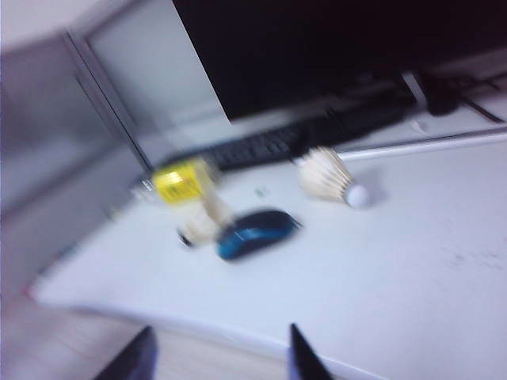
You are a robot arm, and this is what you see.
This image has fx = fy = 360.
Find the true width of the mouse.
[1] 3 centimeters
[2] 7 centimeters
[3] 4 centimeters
[3]
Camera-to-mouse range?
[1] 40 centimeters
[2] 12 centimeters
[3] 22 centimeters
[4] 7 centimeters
[1]
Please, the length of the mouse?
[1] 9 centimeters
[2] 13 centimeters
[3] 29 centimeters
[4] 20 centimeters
[1]
